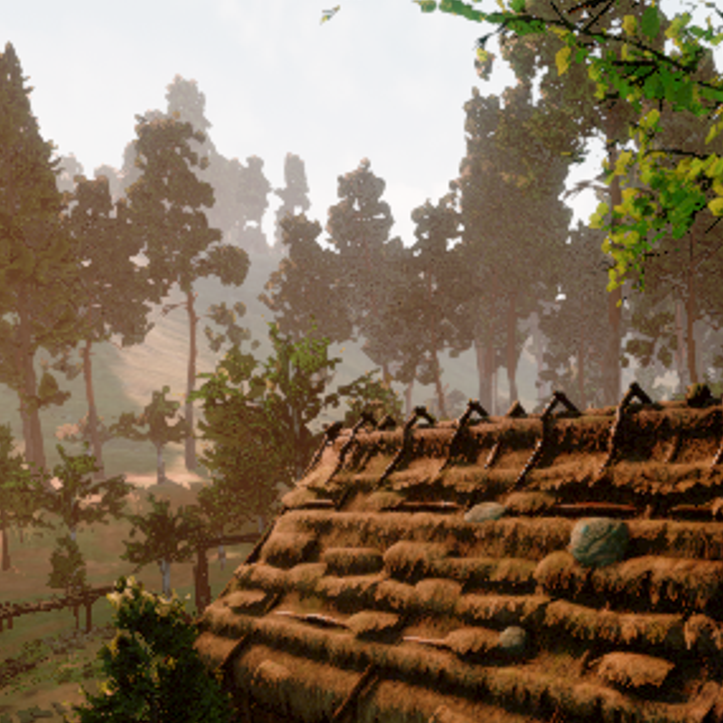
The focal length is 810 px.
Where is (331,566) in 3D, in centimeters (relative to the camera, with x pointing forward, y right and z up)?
(1627, -51, -418)

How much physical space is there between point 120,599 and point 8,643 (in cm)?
2527

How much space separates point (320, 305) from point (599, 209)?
238ft

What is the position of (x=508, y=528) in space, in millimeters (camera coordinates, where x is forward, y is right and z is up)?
(13099, 2501, -2825)

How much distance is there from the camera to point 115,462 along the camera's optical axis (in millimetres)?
76932

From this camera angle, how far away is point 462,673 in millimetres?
11373

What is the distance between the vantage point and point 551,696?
9.97 meters

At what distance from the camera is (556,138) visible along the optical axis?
62.7m

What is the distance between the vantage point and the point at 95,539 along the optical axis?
57712 mm

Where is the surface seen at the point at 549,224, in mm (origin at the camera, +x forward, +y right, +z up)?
(75974, 18055, 12542)

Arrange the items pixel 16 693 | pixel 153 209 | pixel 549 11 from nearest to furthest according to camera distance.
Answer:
pixel 16 693
pixel 549 11
pixel 153 209

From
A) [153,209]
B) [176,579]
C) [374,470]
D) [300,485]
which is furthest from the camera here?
[153,209]

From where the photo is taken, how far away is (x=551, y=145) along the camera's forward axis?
63.6m

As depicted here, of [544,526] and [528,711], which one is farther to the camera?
[544,526]

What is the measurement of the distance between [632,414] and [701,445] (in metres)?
1.53

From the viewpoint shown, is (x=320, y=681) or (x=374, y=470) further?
(x=374, y=470)

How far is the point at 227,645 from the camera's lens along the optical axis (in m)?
16.5

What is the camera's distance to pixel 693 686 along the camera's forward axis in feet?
29.0

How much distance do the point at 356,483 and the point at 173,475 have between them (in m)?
58.0

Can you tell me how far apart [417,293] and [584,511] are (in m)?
59.4

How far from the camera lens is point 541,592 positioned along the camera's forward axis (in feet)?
38.3

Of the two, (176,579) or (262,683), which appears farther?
(176,579)

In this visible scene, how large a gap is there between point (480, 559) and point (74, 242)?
62.4 meters
